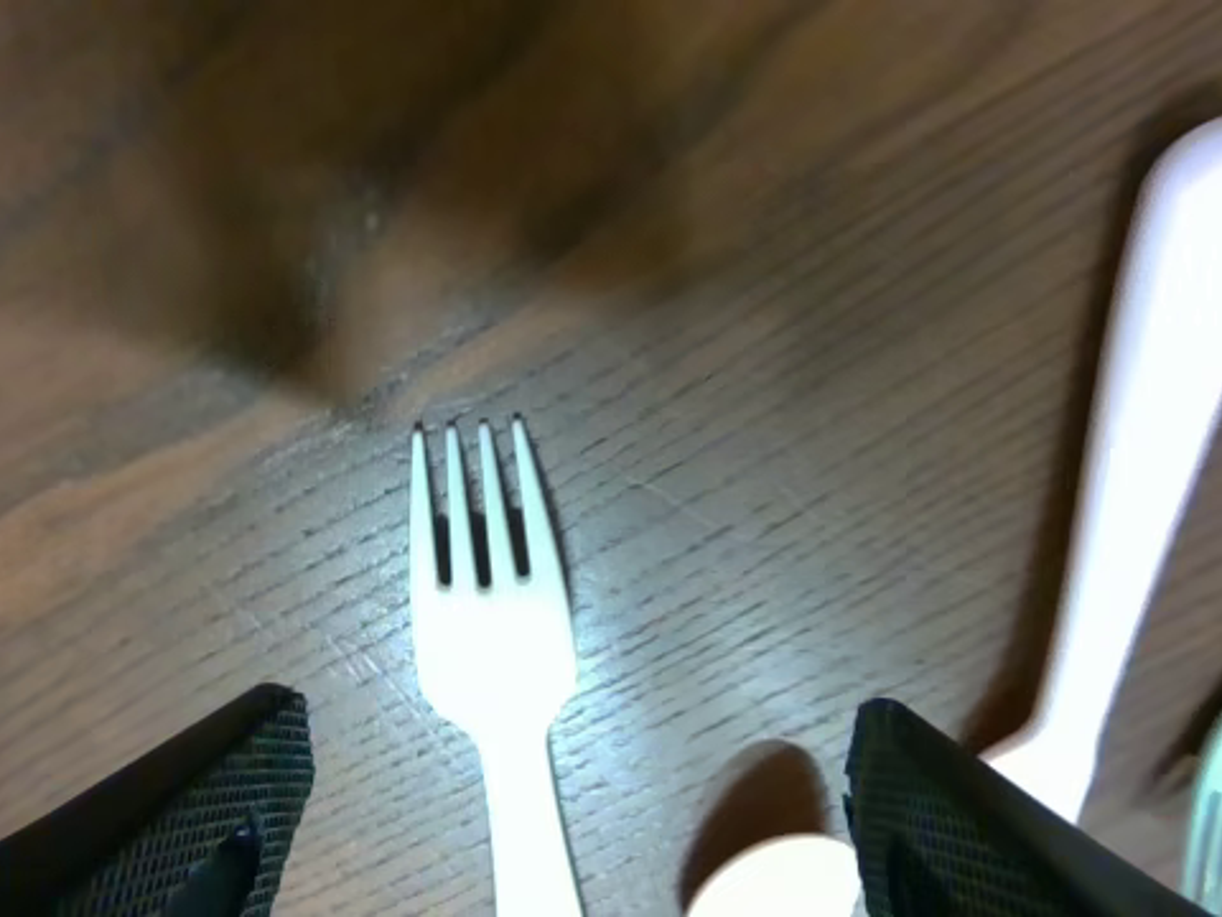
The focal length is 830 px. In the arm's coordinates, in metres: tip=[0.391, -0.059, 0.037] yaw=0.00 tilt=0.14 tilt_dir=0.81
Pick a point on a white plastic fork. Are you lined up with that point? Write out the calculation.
White plastic fork: at (492, 625)
Spot straight below the gripper: (547, 572)
Gap right in the picture ≈ -0.010 m
Gap up in the picture ≈ -0.009 m
Picture right, in the arm's axes = (cos(yaw), sin(yaw)) = (cos(0.00), sin(0.00)) = (1.000, 0.000)
Picture up, in the arm's axes = (-sin(yaw), cos(yaw)) = (0.000, 1.000)
Move = gap right × picture right + gap up × picture up = -0.010 × (1.000, 0.000) + (-0.009) × (0.000, 1.000) = (-0.010, -0.009) m
New position = tip + move = (0.391, -0.059) + (-0.010, -0.009) = (0.381, -0.068) m
Length of the move = √((-0.010)² + (-0.009)²) = 0.013 m
Lined up (within 0.02 m)? 0.013 < 0.02, so yes
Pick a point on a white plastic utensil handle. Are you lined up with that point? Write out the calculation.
White plastic utensil handle: at (1154, 459)
Spot straight below the gripper: (547, 572)
Gap right in the picture ≈ 0.101 m
Gap up in the picture ≈ 0.019 m
Picture right, in the arm's axes = (cos(yaw), sin(yaw)) = (cos(0.00), sin(0.00)) = (1.000, 0.000)
Picture up, in the arm's axes = (-sin(yaw), cos(yaw)) = (0.000, 1.000)
Move = gap right × picture right + gap up × picture up = 0.101 × (1.000, 0.000) + 0.019 × (0.000, 1.000) = (0.101, 0.019) m
New position = tip + move = (0.391, -0.059) + (0.101, 0.019) = (0.492, -0.040) m
Length of the move = √(0.101² + 0.019²) = 0.103 m
Lined up (within 0.02 m)? 0.103 ≥ 0.02, so no
